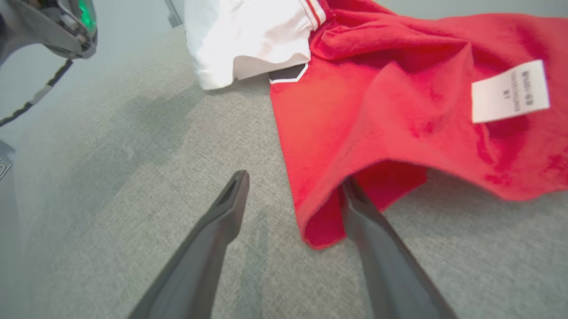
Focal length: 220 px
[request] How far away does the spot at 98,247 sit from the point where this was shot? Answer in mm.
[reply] About 140mm
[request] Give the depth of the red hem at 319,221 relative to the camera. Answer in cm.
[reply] About 10.7cm
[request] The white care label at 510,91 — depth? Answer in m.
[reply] About 0.102m
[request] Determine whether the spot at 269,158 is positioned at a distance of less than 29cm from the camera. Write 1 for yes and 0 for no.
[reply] 1
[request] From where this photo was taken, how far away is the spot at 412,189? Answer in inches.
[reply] About 4.2in
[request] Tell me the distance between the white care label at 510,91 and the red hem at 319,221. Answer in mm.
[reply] About 113mm
